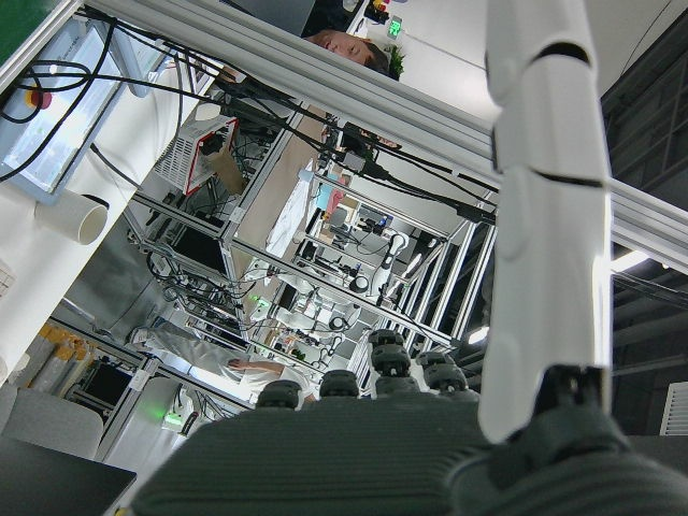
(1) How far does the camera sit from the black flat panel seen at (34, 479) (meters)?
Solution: approximately 0.657 metres
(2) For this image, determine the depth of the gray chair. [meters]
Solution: approximately 1.363 metres
